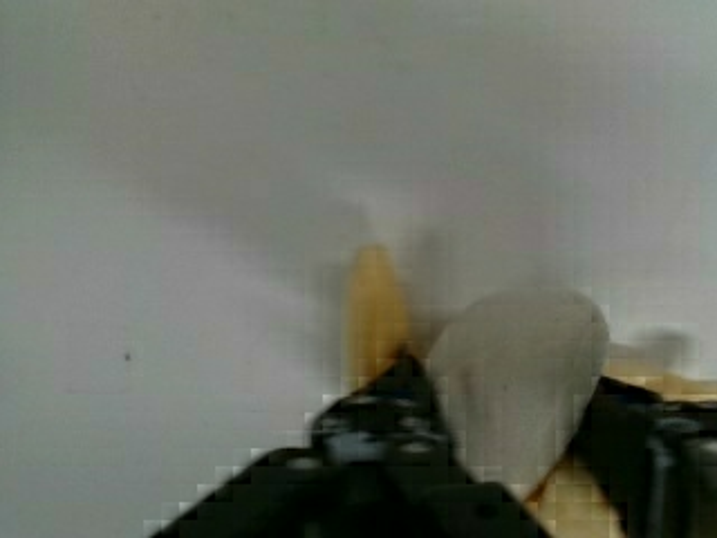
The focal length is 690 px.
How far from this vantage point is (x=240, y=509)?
0.094 metres

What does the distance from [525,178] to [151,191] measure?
0.096 metres

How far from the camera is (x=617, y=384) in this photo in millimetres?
153

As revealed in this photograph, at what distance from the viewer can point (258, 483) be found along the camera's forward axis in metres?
0.102

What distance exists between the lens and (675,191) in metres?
0.178

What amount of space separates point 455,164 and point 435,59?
27 mm

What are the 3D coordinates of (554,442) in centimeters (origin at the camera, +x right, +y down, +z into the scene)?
(4.4, 3.9, 15.7)

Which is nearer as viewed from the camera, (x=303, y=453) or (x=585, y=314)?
(x=303, y=453)

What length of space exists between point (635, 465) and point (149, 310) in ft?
0.392

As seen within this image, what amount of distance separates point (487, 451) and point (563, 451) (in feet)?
0.056

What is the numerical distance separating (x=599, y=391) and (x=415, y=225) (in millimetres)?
60

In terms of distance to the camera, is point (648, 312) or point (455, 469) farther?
point (648, 312)

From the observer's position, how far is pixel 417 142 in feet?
0.584

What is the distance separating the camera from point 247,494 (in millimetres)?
98

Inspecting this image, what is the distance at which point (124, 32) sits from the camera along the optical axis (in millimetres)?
172

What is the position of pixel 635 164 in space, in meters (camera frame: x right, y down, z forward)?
(0.071, -0.027, 0.178)

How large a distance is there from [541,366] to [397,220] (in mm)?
51

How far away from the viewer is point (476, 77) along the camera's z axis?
6.97 inches

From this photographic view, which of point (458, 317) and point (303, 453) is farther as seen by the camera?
point (458, 317)

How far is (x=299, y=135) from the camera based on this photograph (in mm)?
177

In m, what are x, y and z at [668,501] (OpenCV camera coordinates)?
(0.055, 0.041, 0.124)
